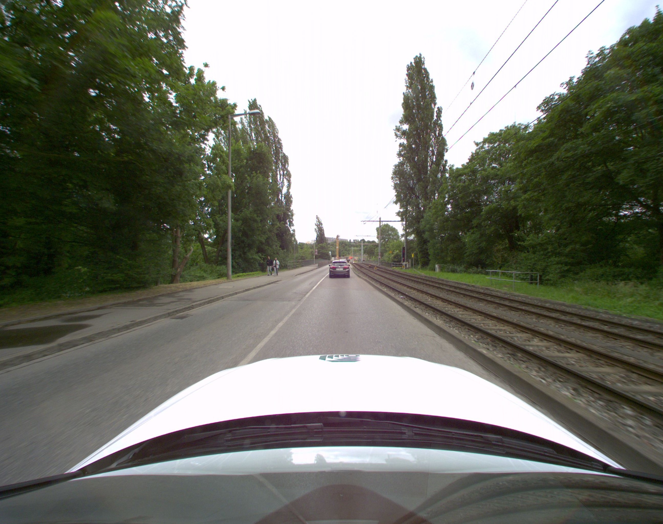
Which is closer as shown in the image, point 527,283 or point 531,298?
point 531,298

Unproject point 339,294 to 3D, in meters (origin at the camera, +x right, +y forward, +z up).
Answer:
(0.17, 11.30, -1.51)

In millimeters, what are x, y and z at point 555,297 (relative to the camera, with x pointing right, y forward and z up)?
(10145, 11486, -1703)

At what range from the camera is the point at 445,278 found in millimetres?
21812

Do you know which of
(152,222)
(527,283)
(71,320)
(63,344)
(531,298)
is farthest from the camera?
(527,283)

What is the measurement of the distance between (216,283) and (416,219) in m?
30.2

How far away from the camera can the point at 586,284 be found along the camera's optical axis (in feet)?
37.8

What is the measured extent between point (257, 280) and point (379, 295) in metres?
10.0

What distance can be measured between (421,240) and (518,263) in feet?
57.3

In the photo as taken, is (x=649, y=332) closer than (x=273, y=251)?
Yes

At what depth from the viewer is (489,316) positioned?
8270mm

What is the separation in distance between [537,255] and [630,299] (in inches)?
380

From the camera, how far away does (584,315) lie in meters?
8.45

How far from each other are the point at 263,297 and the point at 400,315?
5.96 meters

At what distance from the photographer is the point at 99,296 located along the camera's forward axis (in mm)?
9055

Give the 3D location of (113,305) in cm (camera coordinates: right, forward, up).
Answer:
(-713, 793, -140)

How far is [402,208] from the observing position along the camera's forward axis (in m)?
37.5

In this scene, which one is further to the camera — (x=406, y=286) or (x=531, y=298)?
(x=406, y=286)

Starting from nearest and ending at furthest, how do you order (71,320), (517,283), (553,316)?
(71,320) → (553,316) → (517,283)

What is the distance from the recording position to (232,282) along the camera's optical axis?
15.5 metres

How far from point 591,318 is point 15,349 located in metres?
14.4

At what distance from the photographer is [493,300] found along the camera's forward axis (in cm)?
1212

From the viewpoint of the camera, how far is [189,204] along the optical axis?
29.7 feet
